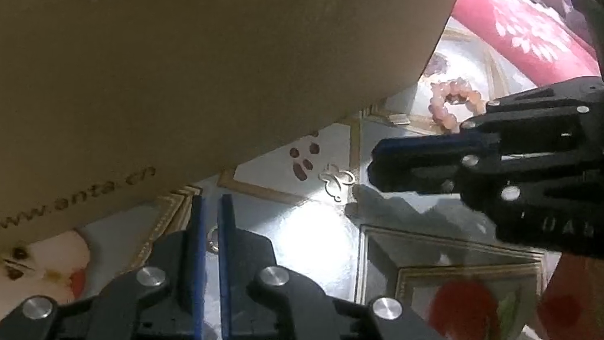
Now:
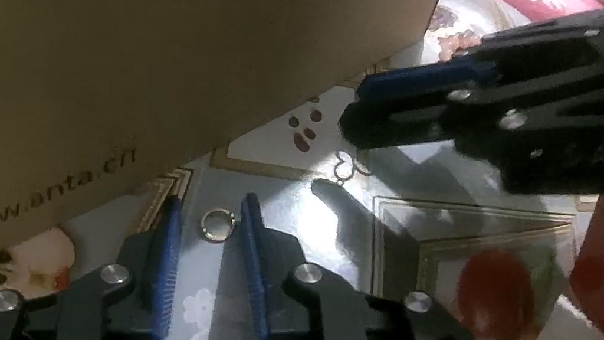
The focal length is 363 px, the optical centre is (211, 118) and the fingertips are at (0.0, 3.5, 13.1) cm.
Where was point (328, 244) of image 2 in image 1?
[319, 263]
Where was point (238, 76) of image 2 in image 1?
[254, 110]
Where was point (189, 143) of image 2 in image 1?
[202, 165]
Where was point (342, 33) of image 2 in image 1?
[347, 77]
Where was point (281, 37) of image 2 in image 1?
[295, 78]
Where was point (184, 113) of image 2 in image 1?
[203, 138]
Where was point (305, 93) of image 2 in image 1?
[307, 128]
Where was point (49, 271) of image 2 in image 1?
[64, 270]
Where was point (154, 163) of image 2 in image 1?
[169, 180]
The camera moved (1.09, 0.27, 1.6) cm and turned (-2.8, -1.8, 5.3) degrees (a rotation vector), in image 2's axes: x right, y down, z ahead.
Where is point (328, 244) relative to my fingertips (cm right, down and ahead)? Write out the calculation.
In image 1: (319, 263)
Lens distortion: too large to triangulate
Estimated depth ≈ 12.3 cm
Right of the camera ≈ 4.3 cm
Down from the camera ≈ 4.6 cm
From the fingertips = (right, down, depth) − fingertips = (4.3, 4.6, 12.3) − (0.0, 3.5, 13.1) = (4.3, 1.1, -0.8) cm
Between the fingers? maybe
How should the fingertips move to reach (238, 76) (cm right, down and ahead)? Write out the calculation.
In image 1: (254, 110)
Lens distortion: small
Corrected for the turn = (254, 110) rotated by (2.8, 1.8, -5.3) degrees = (264, 88)
Parallax in x = 264 − 238 = 26 px
Pixels from centre = 264 − 211 = 53 px
Depth = (focal length × move right − pixels from centre × move ahead) / parallax = (363 × 1.09 − 53 × 1.6) / 26 = (395.67 − 84.8) / 26 = 310.87 / 26 = 12.0 cm
Right of the camera = (x − centre x) × depth / focal length = (238 − 211) × 12.0 / 363 = 0.9 cm
Down from the camera = (y − centre y) × depth / focal length = (76 − 118) × 12.0 / 363 = -1.4 cm
From the fingertips = (right, down, depth) − fingertips = (0.9, -1.4, 12.0) − (0.0, 3.5, 13.1) = (0.9, -4.9, -1.1) cm
Between the fingers? no
